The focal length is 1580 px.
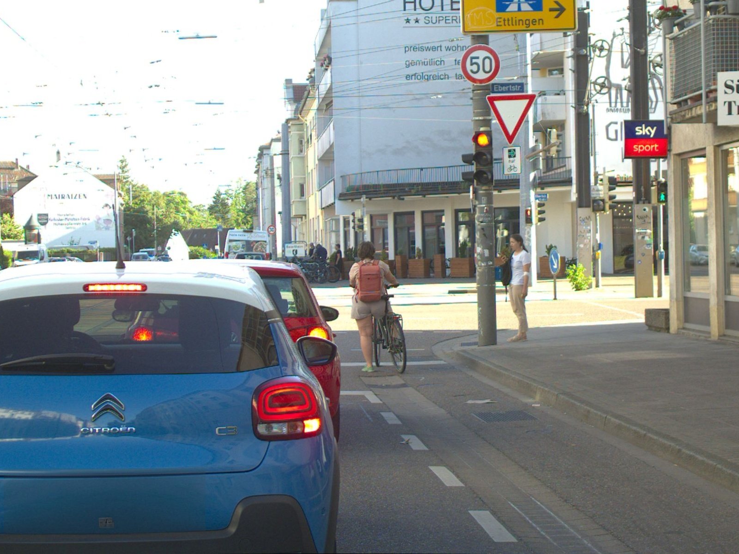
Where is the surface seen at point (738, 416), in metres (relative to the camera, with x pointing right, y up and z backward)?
(2.98, -1.12, -12.85)

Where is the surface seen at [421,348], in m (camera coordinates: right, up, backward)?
(0.80, -1.09, -24.24)

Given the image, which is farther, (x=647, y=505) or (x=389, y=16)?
(x=389, y=16)

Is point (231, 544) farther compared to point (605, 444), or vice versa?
point (605, 444)

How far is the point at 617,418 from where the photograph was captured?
13.0m

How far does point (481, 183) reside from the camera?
6593 centimetres

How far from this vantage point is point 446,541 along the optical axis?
8.43 m

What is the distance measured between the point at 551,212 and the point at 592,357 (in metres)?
39.3

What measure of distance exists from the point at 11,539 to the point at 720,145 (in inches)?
677

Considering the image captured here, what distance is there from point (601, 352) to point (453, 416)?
5.45m

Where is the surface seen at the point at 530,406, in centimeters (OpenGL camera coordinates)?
(155, -125, -1534)

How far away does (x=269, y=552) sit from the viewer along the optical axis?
5.55 metres

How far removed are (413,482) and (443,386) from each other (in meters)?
7.95

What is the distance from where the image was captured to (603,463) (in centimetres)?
1132

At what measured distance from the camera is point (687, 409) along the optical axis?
531 inches

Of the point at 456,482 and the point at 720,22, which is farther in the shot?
the point at 720,22

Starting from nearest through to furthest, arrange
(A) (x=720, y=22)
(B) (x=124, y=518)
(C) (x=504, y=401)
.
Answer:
(B) (x=124, y=518) → (C) (x=504, y=401) → (A) (x=720, y=22)

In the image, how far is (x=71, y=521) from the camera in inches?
217

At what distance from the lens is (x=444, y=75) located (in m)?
74.1

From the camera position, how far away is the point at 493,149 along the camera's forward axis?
74421 millimetres

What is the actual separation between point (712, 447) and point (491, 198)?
58.8 meters

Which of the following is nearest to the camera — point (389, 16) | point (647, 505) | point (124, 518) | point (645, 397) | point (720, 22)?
point (124, 518)

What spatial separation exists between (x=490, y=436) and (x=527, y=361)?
6.28 meters
